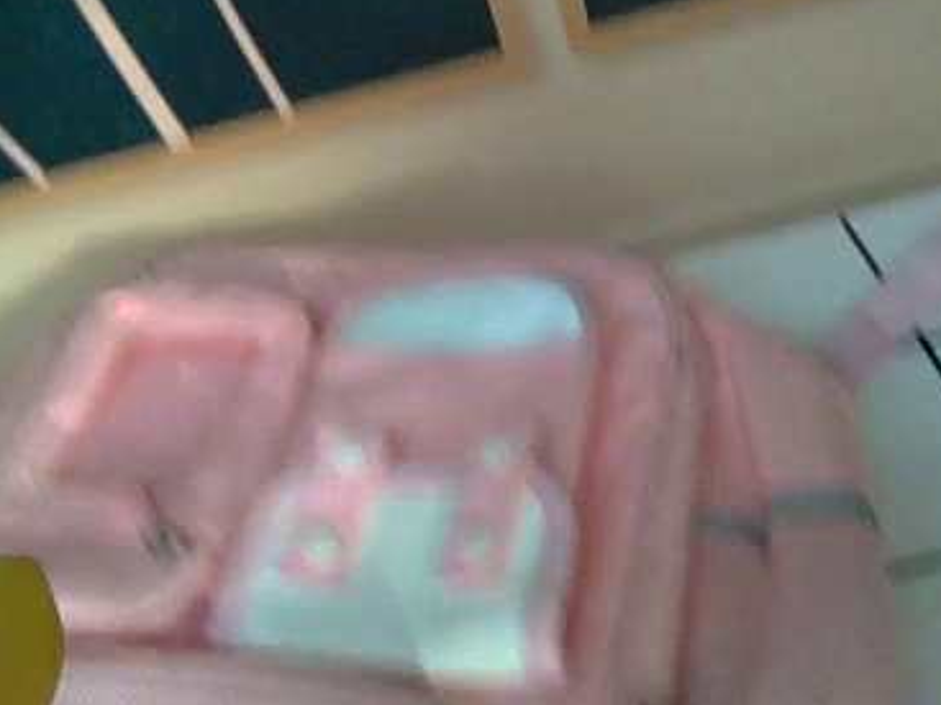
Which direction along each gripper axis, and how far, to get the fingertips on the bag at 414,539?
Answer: left: 1.5 inches, down: 6.2 inches, forward: 6.8 inches
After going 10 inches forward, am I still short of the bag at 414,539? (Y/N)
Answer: N
